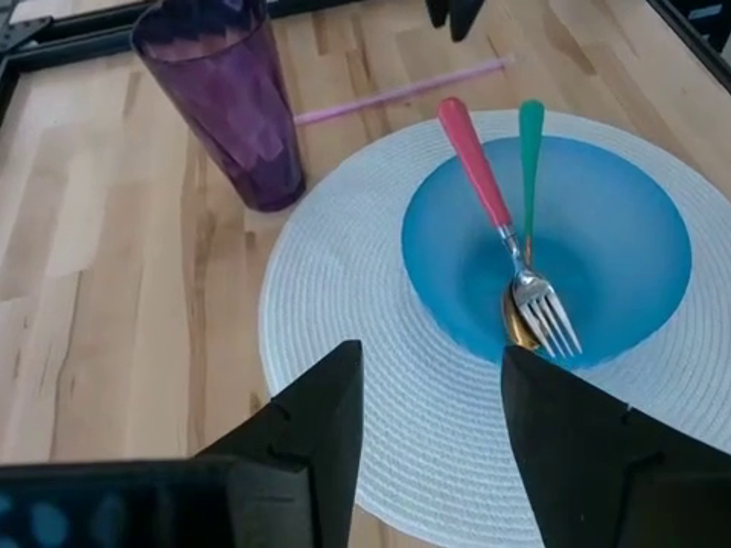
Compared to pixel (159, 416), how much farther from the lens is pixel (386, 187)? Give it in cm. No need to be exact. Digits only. 8
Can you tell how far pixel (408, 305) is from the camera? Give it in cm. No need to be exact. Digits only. 36
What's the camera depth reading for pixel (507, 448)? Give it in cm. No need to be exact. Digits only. 30
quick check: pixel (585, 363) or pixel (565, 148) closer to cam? pixel (585, 363)
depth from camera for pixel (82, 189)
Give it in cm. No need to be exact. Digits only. 48
